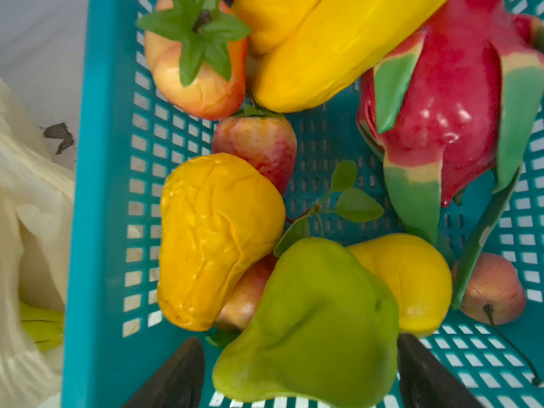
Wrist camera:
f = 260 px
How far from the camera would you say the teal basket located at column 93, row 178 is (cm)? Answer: 12.0
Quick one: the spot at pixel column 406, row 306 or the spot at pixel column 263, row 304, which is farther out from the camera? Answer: spot at pixel column 406, row 306
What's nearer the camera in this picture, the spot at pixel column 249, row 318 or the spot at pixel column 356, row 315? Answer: spot at pixel column 356, row 315
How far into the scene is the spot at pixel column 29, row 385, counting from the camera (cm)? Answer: 12.5
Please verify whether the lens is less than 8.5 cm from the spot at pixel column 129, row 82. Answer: no
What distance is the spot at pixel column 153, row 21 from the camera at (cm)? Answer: 10.7
